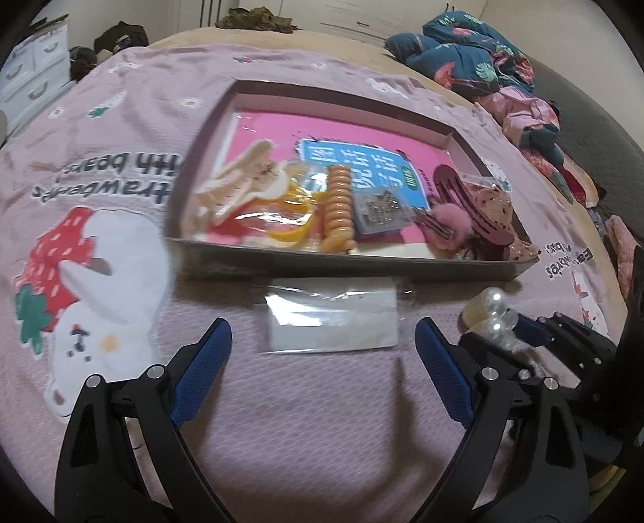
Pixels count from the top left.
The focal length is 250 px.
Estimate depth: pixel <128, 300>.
110 millimetres
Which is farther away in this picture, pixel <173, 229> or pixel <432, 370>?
pixel <173, 229>
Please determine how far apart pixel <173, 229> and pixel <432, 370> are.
142 millimetres
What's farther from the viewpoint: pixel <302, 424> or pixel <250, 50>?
pixel <250, 50>
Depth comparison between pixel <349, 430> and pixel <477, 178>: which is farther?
pixel <477, 178>
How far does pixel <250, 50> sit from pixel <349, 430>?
647 millimetres
